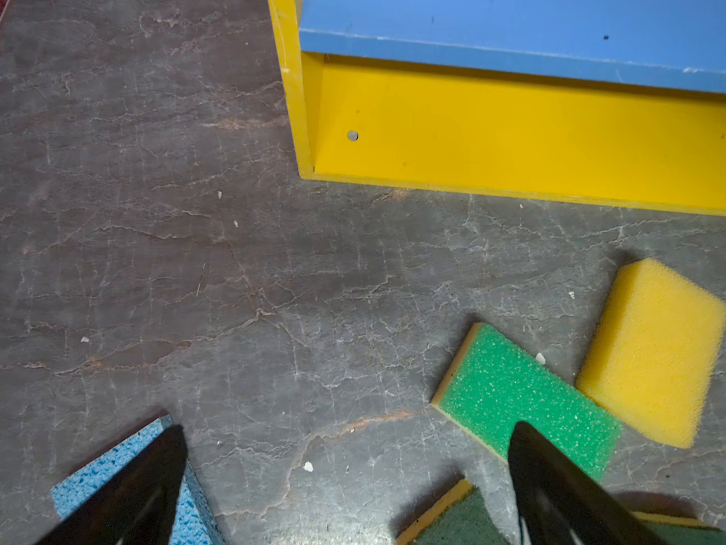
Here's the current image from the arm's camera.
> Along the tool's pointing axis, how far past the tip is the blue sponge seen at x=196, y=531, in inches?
About 2.1 inches
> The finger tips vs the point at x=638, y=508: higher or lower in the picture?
Higher
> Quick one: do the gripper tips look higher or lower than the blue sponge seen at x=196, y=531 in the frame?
Higher
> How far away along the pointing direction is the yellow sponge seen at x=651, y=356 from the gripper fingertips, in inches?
About 4.8 inches
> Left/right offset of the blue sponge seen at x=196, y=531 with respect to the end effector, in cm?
9.6 centimeters left
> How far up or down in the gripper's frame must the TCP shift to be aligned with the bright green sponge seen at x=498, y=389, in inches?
4.0 inches down
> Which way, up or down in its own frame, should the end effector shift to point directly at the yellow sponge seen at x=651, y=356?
Down
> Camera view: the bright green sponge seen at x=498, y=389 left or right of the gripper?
Right
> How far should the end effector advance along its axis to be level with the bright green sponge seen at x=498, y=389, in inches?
About 4.3 inches
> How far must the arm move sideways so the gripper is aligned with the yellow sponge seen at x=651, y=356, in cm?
22.0 centimeters right
